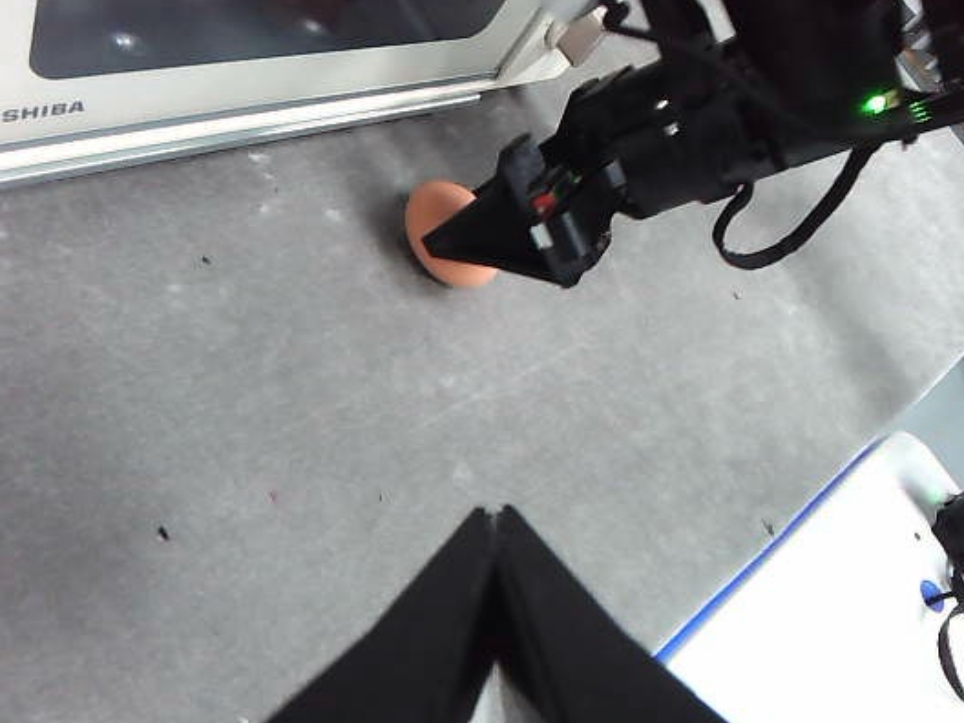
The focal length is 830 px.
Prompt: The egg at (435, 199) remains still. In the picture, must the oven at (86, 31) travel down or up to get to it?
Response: down

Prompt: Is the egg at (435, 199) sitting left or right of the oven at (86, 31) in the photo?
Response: right

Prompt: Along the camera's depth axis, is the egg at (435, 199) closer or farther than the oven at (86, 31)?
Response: farther

